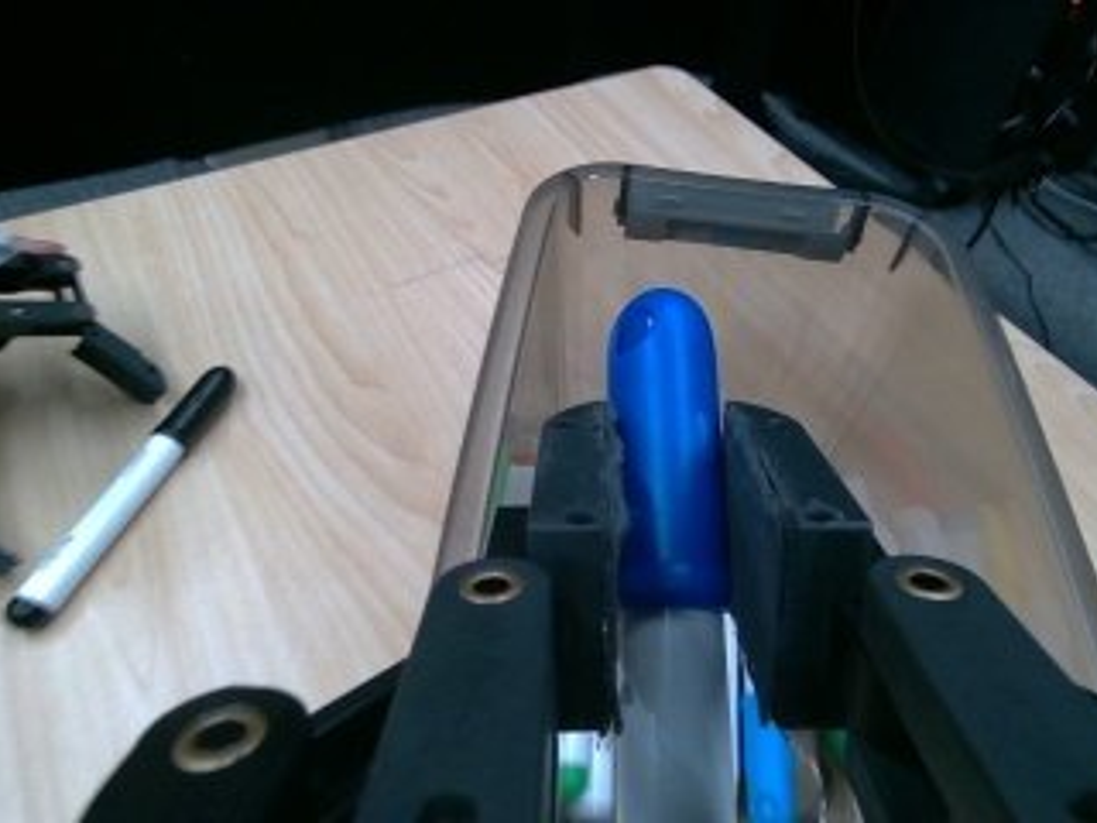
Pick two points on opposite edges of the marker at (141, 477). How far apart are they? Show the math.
Real size: about 13.0 cm
Opposite edges: (18, 623), (231, 372)
Size in the image = sqrt((231 - 18)^2 + (623 - 372)^2) = 329 px
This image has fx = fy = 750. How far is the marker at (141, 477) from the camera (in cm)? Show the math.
Depth = focal length * real size / size in the image = 750 * 13.0 / 329 = 29.6 cm
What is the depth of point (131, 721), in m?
0.266
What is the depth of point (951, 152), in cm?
152.9
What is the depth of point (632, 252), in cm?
30.7
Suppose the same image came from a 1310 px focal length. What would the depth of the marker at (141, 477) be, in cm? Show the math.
Depth = focal length * real size / size in the image = 1310 * 13.0 / 329 = 51.8 cm
